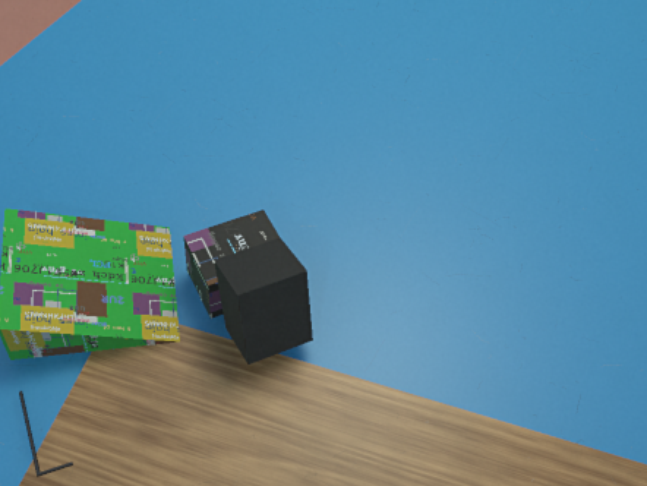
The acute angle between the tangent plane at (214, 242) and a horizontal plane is 0°.
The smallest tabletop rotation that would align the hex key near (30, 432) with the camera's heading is 28°.
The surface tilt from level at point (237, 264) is 16°.
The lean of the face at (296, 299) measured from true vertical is 16°.
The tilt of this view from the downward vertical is 39°.
